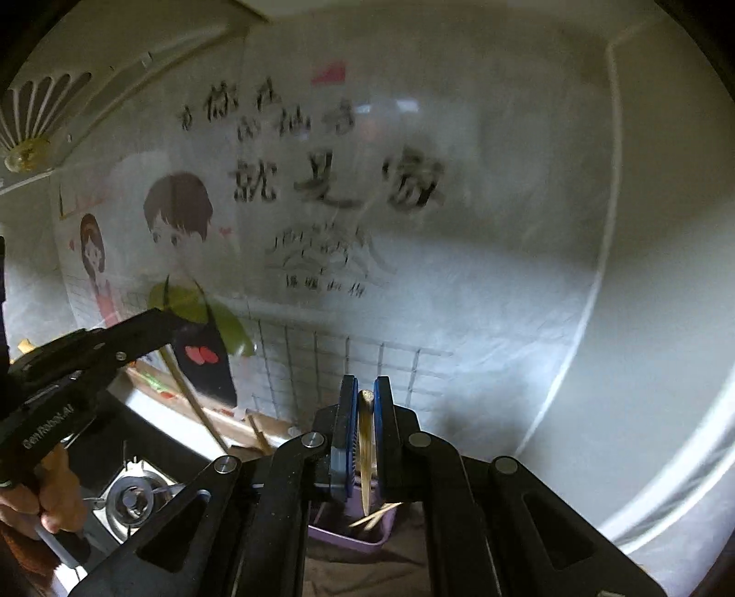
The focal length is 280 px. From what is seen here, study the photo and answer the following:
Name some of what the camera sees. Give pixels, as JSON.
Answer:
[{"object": "gas burner", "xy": [131, 498]}, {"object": "lilac plastic utensil holder", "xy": [352, 535]}]

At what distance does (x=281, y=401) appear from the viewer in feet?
1.365

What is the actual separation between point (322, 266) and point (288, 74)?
0.218 metres

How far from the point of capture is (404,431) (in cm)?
8.5

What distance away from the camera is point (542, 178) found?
20.0 cm

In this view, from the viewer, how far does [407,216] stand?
0.824 ft

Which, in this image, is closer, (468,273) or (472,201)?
(472,201)

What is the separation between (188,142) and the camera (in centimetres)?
26.2

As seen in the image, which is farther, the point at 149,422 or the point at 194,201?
the point at 149,422

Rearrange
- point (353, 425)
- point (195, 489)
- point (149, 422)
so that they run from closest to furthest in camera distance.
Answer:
1. point (195, 489)
2. point (353, 425)
3. point (149, 422)

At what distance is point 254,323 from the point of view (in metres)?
0.356

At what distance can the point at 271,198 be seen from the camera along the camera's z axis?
274mm

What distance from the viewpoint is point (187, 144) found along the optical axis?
0.866ft

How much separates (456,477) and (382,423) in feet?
0.105

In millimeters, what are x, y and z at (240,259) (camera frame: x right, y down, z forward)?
(-153, -64, 318)

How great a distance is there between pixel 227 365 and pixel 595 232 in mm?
527

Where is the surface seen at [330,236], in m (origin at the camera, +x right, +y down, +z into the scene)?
(-0.036, -0.076, 0.278)

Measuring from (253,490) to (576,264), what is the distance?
0.305 meters
